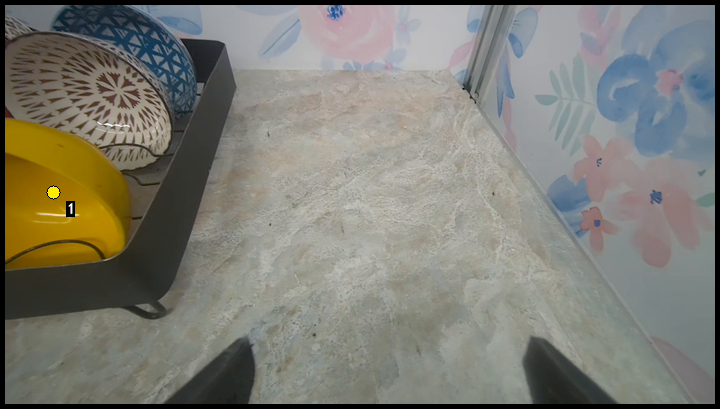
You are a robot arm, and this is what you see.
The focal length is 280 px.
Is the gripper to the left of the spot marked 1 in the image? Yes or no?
no

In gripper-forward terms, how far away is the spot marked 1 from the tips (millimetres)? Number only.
123

